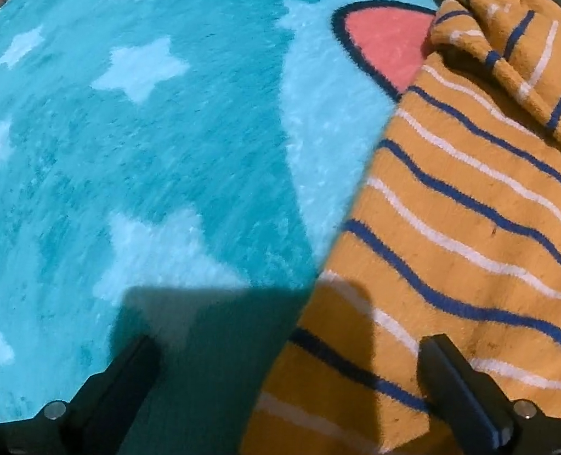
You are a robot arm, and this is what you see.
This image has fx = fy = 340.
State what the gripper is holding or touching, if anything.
Possibly touching the striped fabric; not clearly holding anything.

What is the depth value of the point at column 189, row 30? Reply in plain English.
The point at column 189, row 30 sits 7 inches from the camera.

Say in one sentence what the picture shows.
The picture shows an orange striped piece of fabric lying on a turquoise star-patterned blanket, with dark gripper fingers at the bottom edge.

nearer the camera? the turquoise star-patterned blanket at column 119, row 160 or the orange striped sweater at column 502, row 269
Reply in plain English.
For the turquoise star-patterned blanket at column 119, row 160 versus the orange striped sweater at column 502, row 269, closer to the camera is the orange striped sweater.

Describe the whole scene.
An orange garment or cloth with navy and white stripes lies on a soft turquoise fabric patterned with pale stars. Part of a red shape with a dark outline shows on the fabric near the top. Two dark gripper fingers reach in from the bottom edge and a shadow falls across the fabrics.

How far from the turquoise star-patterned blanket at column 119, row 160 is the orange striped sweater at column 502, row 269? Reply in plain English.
From the orange striped sweater at column 502, row 269 to the turquoise star-patterned blanket at column 119, row 160 it is 7 inches.

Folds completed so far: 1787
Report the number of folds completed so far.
1787 folds have been completed so far.

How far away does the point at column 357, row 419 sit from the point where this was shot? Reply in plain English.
The point at column 357, row 419 lies at roughly 4 inches from the camera.

